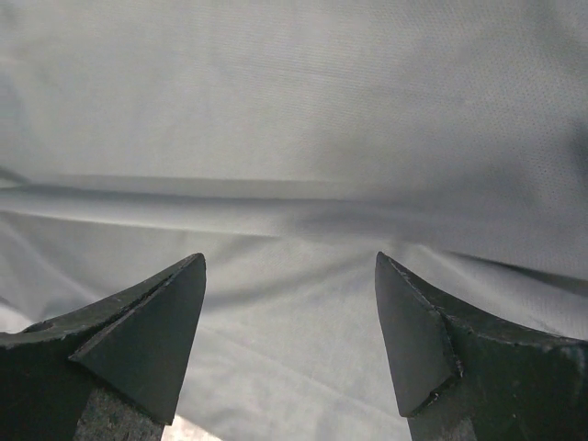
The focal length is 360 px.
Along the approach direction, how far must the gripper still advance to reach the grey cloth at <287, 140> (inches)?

2.6

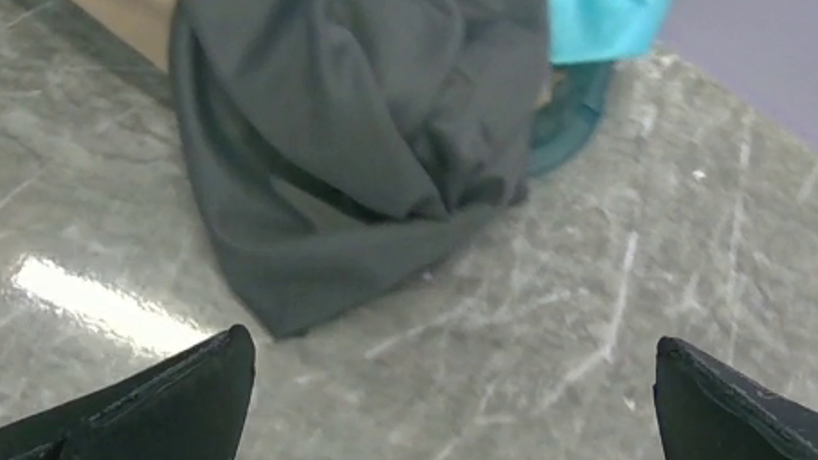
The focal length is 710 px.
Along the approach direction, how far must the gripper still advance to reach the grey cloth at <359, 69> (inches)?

7.5

